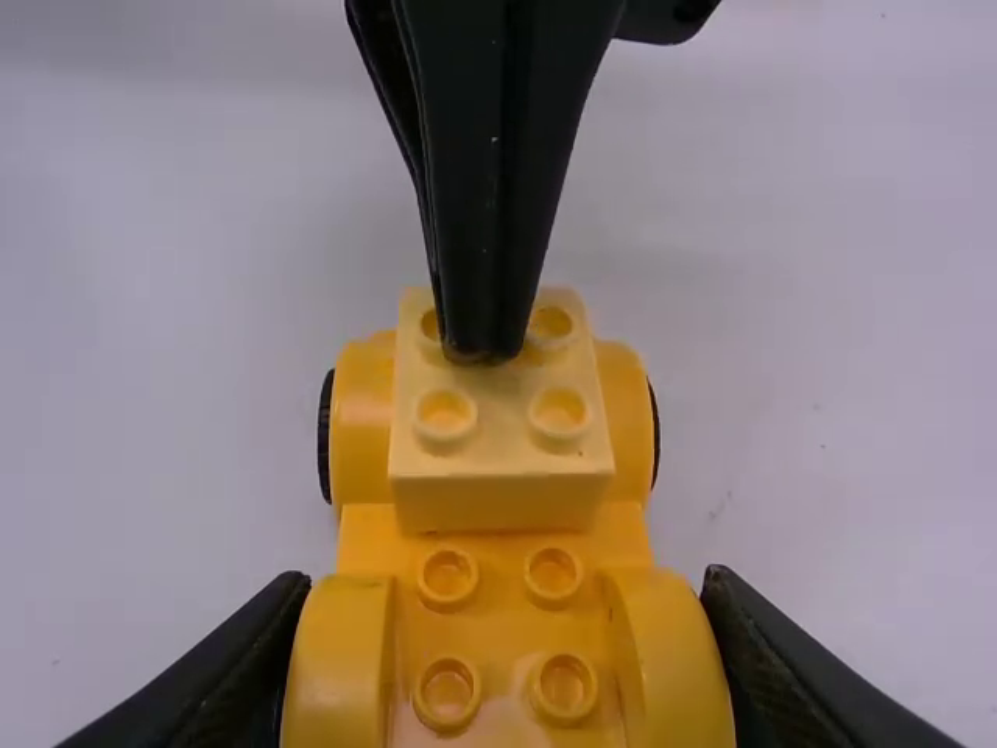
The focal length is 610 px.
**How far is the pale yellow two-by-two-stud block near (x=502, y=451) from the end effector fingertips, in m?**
roughly 0.026 m

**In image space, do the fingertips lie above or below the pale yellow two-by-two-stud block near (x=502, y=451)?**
below

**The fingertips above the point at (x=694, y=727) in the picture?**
yes

